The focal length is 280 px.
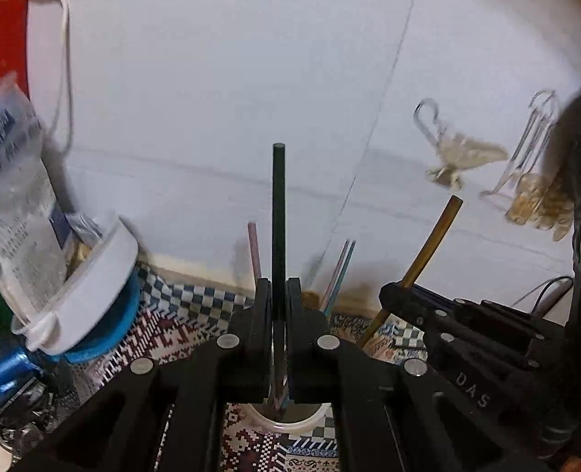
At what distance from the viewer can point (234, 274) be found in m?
0.38

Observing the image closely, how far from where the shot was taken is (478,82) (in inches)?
7.53

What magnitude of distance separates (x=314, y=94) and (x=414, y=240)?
0.693 ft

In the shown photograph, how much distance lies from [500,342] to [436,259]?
0.764 feet

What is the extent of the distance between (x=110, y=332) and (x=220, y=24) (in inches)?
13.36

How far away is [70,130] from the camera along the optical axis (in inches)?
9.65

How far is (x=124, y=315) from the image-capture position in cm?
28.5

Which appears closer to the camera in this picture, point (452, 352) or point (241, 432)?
point (452, 352)

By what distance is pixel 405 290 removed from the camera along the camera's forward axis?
0.16m

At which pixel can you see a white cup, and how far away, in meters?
(302, 422), 0.216 meters

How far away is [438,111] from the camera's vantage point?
218mm

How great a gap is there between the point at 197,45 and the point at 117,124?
12.7cm

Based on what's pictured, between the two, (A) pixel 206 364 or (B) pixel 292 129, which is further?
(B) pixel 292 129

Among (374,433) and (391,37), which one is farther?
(391,37)

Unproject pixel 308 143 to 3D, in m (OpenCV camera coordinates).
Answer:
(0.018, -0.087, 0.253)

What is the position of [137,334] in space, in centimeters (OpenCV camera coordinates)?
(-20.4, 13.7, 32.1)

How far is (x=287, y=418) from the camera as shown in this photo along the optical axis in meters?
0.23

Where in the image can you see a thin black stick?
(278, 206)

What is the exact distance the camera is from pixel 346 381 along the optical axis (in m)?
0.07
